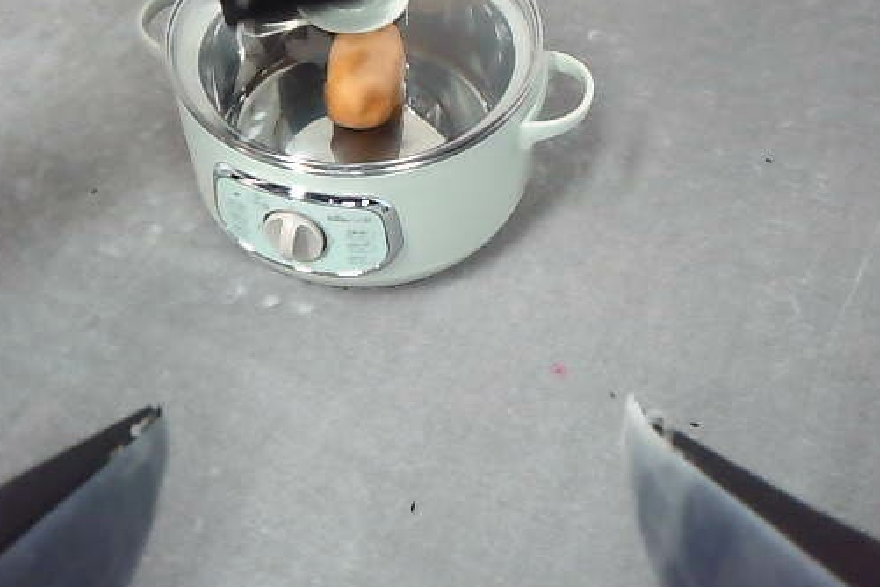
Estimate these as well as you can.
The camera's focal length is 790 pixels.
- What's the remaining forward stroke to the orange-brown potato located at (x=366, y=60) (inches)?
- The orange-brown potato located at (x=366, y=60): 17.2 in.
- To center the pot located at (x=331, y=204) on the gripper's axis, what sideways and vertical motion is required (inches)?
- The alignment correction needed for the pot located at (x=331, y=204) in the gripper's frame is 1.8 in left and 2.2 in down.
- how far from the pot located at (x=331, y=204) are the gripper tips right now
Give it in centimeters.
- Around 34.1 cm, I'd say.
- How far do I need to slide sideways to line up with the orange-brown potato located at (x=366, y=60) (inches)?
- Roughly 1.1 in left for the orange-brown potato located at (x=366, y=60).
